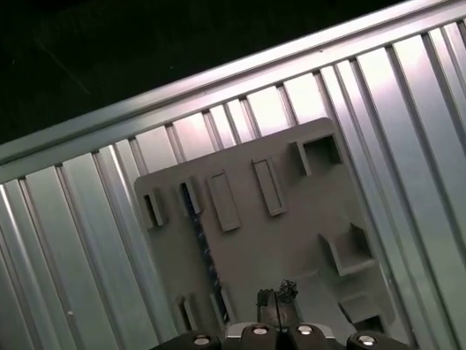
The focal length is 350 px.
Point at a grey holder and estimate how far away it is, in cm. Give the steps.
Position in the image: (274, 199)
Edge pixels: (165, 284), (363, 221)
Size in the image = sqrt((363 - 165)^2 + (284 - 221)^2) = 208 px
Actual size: about 20.5 cm
Distance from the camera = focal length * actual size / size in the image = 350 * 20.5 / 208 = 34.5 cm
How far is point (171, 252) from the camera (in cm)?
34.4
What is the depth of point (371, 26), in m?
0.355
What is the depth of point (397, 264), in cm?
35.4
